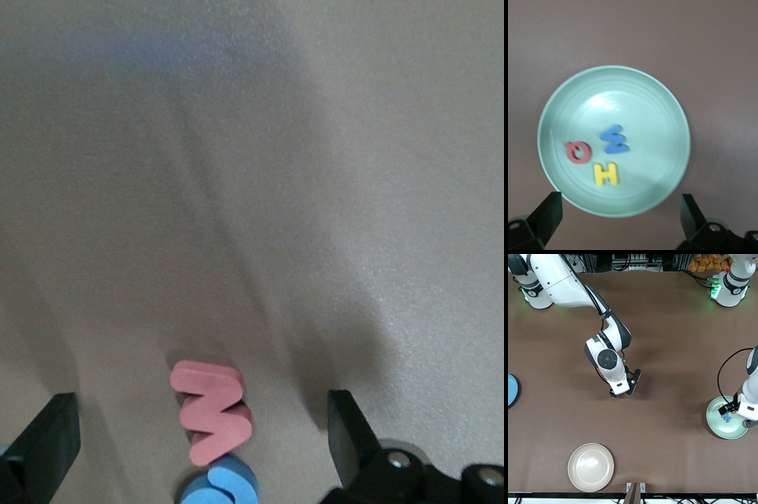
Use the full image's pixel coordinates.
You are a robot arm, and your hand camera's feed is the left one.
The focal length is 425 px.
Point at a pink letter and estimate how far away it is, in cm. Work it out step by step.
Pixel: (212, 411)
Edges: (201, 361), (225, 454)
Size in the image = √((225 − 201)² + (454 − 361)²) = 96 px
True size ≈ 3.2 cm
Distance = focal length × true size ÷ size in the image = 425 × 3.2 ÷ 96 = 14.2 cm
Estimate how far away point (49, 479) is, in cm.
12.4
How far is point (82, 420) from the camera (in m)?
0.16
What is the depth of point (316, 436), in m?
0.15
